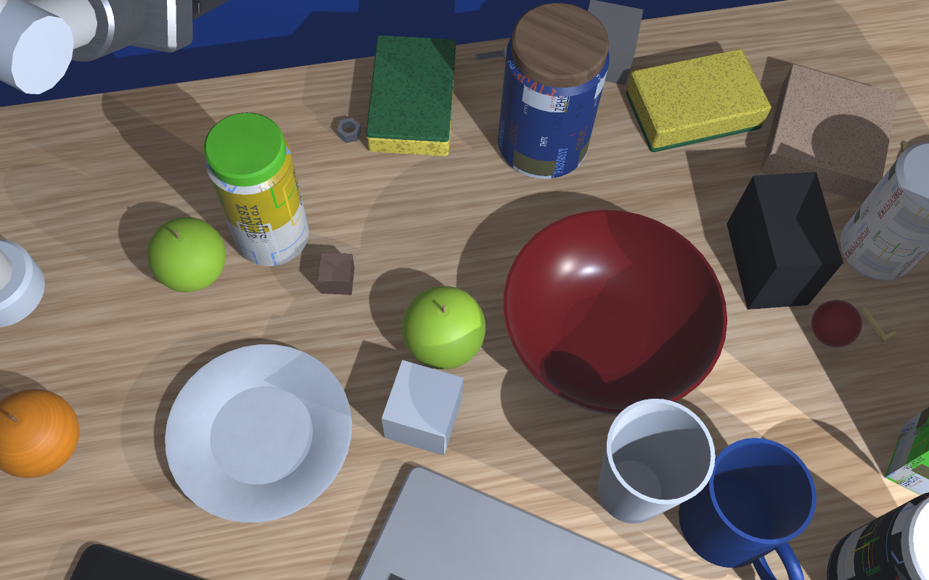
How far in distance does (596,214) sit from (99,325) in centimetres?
42.3

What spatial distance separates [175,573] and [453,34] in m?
0.705

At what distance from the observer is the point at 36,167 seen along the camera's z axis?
2.821 feet

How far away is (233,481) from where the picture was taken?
73.4cm

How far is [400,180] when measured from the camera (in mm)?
864

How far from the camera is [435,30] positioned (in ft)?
3.692

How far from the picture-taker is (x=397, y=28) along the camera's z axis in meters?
1.110

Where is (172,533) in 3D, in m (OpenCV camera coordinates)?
(-0.221, 0.185, 0.721)

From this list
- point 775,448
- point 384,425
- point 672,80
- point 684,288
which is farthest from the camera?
point 672,80

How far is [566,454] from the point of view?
756 mm

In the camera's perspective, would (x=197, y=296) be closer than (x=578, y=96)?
No

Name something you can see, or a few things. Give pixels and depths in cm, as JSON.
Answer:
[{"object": "block", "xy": [422, 407], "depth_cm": 71.8}, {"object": "sponge", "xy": [697, 100], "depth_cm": 87.2}]

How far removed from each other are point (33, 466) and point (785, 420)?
0.583 m

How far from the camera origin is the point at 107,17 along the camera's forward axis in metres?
0.662

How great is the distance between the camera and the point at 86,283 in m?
0.810

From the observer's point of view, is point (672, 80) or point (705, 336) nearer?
point (705, 336)

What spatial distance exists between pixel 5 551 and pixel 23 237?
27.1 cm

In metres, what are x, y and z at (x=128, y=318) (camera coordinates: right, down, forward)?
(-0.282, 0.024, 0.797)
